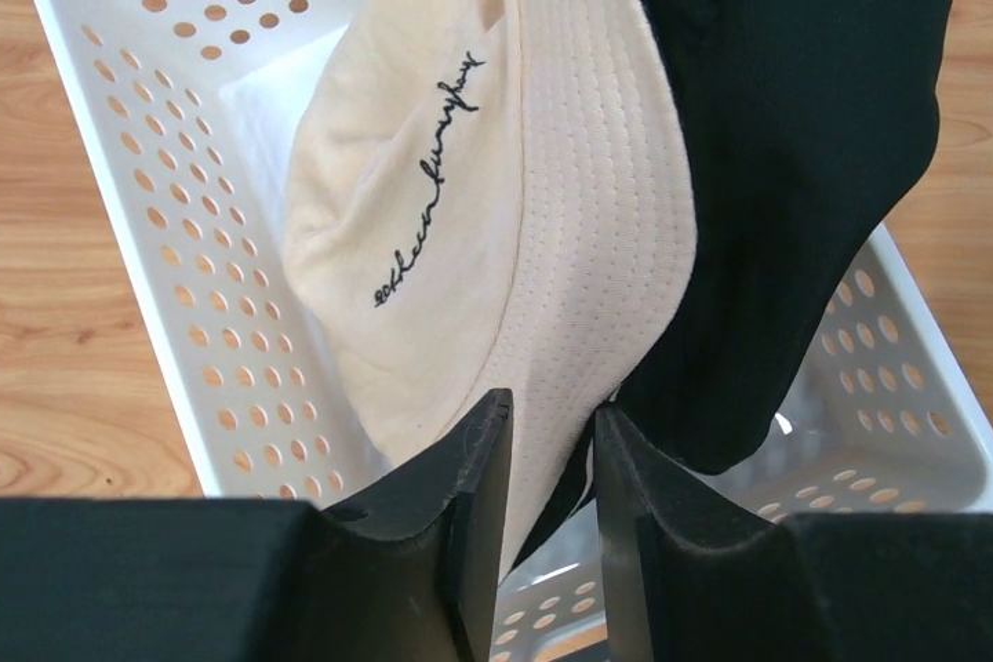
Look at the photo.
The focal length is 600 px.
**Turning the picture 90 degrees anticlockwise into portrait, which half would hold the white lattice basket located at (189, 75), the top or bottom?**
bottom

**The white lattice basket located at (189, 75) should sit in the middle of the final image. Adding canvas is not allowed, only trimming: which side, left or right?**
right

